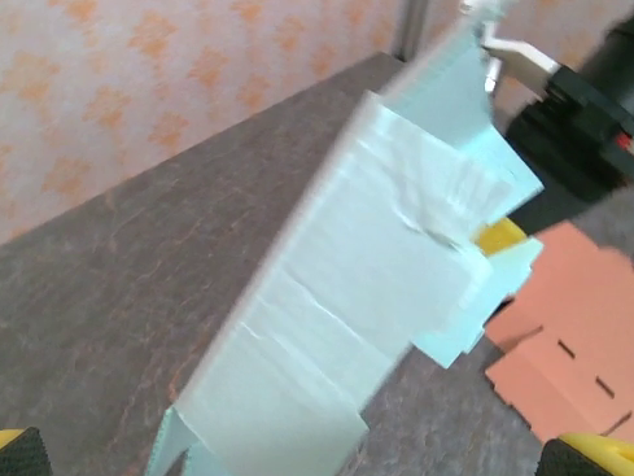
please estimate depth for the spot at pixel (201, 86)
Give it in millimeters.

Close to 660 mm.

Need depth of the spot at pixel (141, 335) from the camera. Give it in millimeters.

487 mm, roughly.

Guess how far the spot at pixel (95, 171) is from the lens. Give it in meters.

Close to 0.605 m.

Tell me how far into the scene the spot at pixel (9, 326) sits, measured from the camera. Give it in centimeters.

Somewhere near 47.9 cm.

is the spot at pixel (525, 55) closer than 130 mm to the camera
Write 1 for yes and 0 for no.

0

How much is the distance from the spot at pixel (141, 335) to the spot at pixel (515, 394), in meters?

Estimated: 0.357 m.

